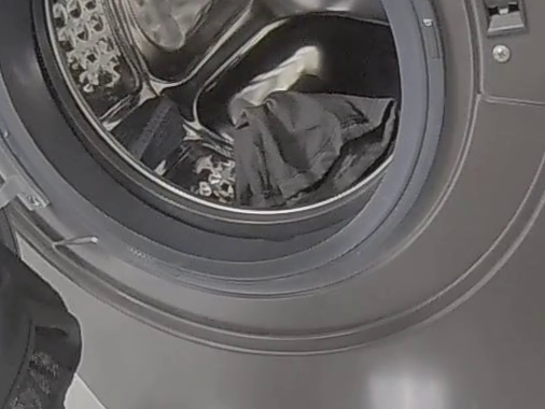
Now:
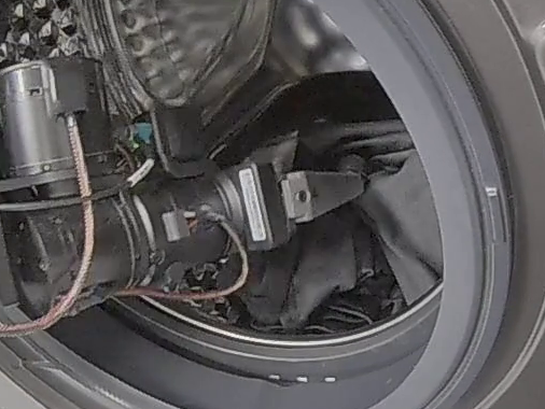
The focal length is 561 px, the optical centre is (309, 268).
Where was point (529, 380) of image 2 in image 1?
[465, 174]
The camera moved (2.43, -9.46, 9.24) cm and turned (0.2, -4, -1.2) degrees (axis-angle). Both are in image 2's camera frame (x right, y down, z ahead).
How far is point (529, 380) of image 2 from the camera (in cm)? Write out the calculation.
Same point in image 1: (465, 174)
Lens distortion: too large to triangulate
Estimated depth ~ 21.1 cm
